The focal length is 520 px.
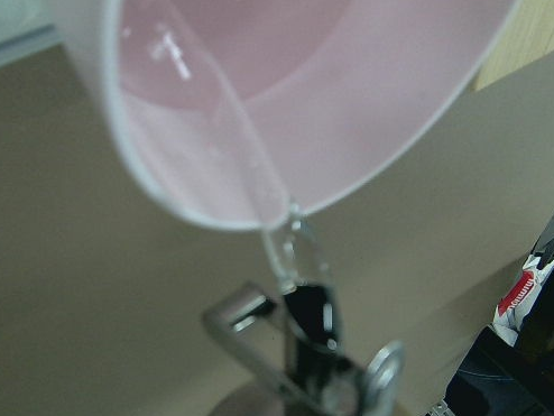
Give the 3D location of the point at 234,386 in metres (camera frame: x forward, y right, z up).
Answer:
(0.446, -0.037, -0.156)

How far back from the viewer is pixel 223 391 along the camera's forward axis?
44.2 centimetres

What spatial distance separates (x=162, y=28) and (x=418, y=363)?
2.544ft

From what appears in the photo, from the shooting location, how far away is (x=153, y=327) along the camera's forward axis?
1.034 ft

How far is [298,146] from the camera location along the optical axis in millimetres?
108

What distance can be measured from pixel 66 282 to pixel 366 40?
19.5 centimetres

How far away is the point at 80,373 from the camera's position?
301 mm

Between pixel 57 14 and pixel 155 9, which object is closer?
pixel 57 14

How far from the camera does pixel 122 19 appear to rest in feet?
0.432

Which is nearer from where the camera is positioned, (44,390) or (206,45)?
(206,45)

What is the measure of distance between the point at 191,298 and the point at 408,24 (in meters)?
0.247

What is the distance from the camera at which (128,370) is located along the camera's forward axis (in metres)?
0.330

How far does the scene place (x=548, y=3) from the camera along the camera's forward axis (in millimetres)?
313

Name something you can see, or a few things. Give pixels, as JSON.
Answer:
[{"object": "thin clear stream", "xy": [249, 154]}]

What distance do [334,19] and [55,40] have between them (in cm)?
7.5

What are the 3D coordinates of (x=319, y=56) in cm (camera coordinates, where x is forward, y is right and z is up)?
(11.7, 0.9, 3.3)

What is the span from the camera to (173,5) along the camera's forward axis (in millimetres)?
136

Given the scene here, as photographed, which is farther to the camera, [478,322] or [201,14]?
[478,322]
